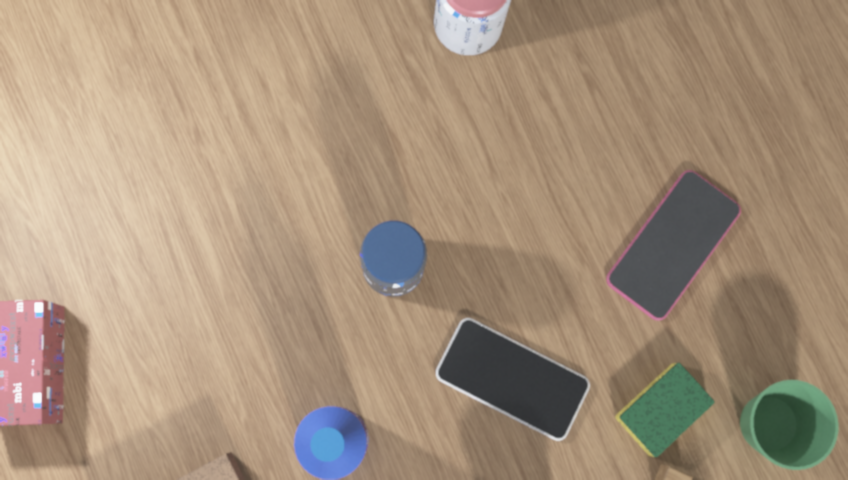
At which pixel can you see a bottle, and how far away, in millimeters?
(331, 442), 997 millimeters

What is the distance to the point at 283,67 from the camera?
1.220m

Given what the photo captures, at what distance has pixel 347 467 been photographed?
1.034 meters

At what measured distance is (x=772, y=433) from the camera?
1.173m

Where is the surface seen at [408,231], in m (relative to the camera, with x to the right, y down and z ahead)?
(-0.015, -0.008, 1.078)

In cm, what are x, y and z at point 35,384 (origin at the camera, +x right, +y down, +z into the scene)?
(-37.8, 14.1, 108.8)

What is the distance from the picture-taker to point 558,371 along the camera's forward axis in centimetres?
117.1

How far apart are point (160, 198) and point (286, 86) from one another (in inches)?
7.15

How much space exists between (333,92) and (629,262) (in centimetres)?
36.8

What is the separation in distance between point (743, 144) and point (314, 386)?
1.752 ft

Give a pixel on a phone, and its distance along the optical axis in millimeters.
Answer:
[673, 245], 1196 millimeters

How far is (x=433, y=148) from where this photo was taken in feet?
3.975

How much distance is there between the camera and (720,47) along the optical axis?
1.239 meters

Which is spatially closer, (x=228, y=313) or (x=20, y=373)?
(x=20, y=373)

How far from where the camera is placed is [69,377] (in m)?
1.162

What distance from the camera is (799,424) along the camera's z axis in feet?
3.836

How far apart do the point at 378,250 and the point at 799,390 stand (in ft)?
1.479

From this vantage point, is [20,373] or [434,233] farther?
[434,233]
